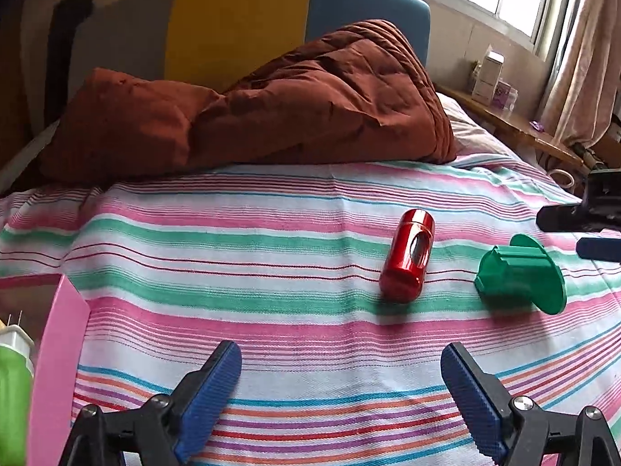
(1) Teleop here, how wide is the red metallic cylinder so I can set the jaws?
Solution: Approx. 0.9in.
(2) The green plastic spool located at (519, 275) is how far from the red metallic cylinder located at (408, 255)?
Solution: Approx. 3.2in.
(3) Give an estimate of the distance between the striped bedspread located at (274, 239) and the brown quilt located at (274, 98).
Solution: Approx. 5.1in.
